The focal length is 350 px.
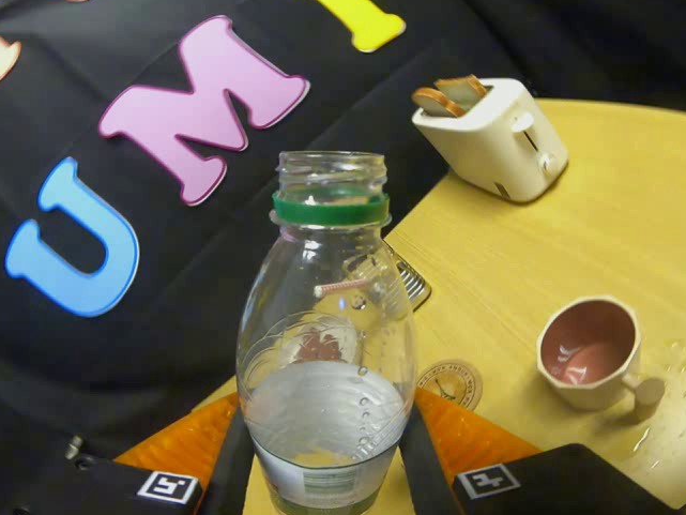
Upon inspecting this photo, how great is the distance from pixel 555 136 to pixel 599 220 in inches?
5.88

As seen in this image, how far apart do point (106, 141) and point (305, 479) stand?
28.18 inches

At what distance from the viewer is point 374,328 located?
9.2 centimetres

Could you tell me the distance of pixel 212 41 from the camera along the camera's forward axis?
53.5 centimetres

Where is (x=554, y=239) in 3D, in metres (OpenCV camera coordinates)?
(0.272, -0.025, 0.390)

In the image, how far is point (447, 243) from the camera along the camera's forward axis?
1.806ft

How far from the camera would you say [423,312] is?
0.474 metres

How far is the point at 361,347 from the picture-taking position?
0.090 m

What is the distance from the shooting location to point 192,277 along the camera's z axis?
0.671 meters

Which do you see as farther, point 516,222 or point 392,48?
point 392,48

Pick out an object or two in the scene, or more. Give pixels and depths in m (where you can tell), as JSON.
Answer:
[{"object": "round coaster", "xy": [452, 383], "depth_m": 0.349}, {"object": "wooden table", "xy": [631, 182]}, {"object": "cream toaster", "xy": [492, 137], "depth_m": 0.383}, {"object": "cream cup", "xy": [588, 352], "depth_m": 0.236}]

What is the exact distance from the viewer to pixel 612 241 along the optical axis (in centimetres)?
31.6

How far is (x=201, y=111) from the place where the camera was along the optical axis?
1.895 feet

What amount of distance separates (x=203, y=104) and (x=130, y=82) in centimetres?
17.3

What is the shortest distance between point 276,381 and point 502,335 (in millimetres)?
331

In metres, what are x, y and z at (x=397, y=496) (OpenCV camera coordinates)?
(0.057, 0.272, 0.266)

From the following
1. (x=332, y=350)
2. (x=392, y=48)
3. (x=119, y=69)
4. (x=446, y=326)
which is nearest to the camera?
(x=332, y=350)
